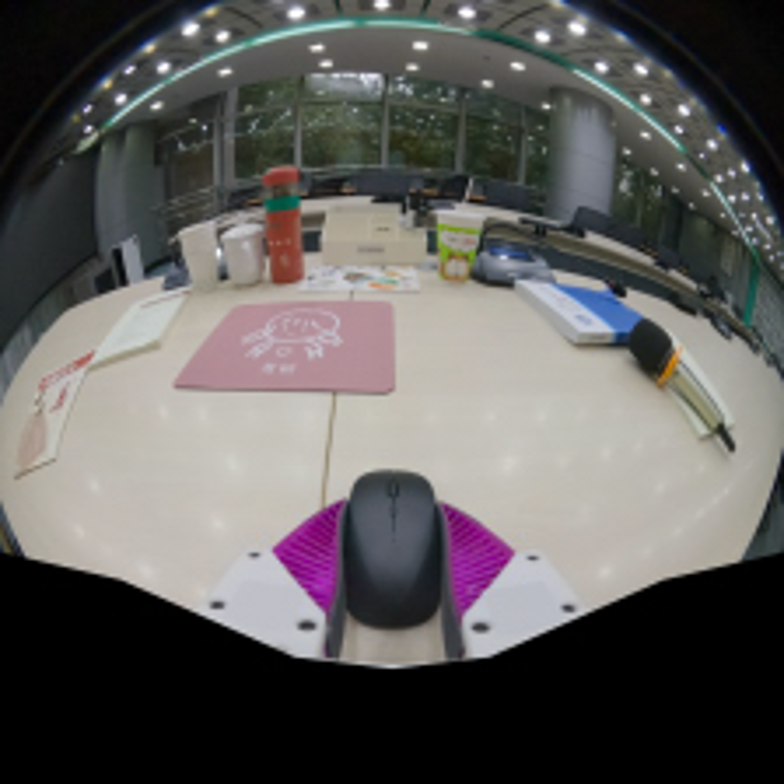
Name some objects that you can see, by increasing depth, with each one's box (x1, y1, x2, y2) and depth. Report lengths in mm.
- pink mouse pad: [175, 301, 396, 392]; 359 mm
- red bottle: [262, 164, 304, 284]; 421 mm
- blue and white box: [514, 280, 640, 343]; 427 mm
- white cup: [178, 220, 217, 294]; 435 mm
- white cup: [220, 224, 266, 287]; 455 mm
- colorful sticker sheet: [301, 266, 420, 294]; 540 mm
- grey electronic device: [472, 245, 556, 287]; 551 mm

